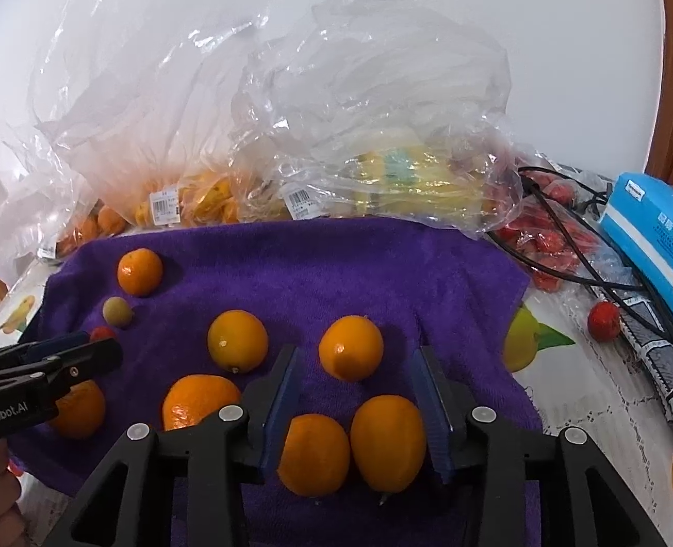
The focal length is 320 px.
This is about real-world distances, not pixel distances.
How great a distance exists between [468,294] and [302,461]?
0.115 m

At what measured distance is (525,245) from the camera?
19.8 cm

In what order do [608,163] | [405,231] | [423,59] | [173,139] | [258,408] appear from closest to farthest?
[258,408]
[423,59]
[405,231]
[173,139]
[608,163]

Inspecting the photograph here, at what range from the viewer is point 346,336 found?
0.492ft

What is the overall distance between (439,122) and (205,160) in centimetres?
21.0

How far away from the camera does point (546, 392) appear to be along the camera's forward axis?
0.135 m

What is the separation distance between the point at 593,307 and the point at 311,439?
0.189 meters

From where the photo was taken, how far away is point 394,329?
18.0 cm

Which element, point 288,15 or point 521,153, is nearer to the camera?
point 288,15

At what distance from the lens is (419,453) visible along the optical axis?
105mm

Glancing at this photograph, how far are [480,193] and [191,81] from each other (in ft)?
0.699

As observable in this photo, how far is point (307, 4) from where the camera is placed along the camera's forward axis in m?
0.243

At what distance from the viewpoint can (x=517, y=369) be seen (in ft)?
0.494

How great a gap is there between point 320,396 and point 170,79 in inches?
9.11

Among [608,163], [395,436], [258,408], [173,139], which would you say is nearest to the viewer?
[258,408]

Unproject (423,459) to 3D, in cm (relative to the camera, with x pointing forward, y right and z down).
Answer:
(10.7, 3.3, 7.4)

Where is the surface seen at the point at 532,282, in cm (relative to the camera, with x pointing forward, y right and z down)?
(19.5, 13.9, 0.6)

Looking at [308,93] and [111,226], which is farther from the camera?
[111,226]

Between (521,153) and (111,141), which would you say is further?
(521,153)

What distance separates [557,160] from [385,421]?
0.400m

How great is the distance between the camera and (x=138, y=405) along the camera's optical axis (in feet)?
0.497

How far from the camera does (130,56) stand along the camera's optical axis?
266mm

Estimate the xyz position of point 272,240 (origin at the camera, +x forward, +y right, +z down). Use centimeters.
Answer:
(22.9, -4.7, -2.4)
